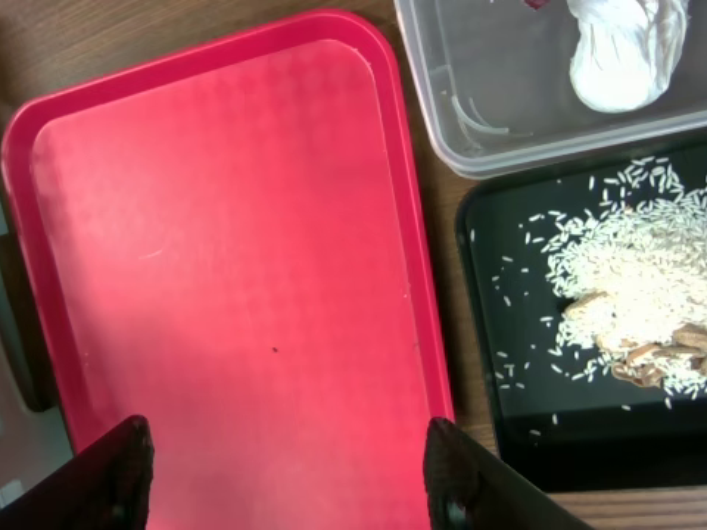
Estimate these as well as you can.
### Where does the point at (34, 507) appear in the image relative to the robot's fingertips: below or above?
Below.

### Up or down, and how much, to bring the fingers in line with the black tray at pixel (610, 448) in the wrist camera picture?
15 cm down.

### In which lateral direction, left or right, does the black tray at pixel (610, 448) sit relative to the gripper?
Right.

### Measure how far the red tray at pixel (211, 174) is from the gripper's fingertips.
Approximately 27 cm.

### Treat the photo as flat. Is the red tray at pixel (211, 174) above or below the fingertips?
Above.

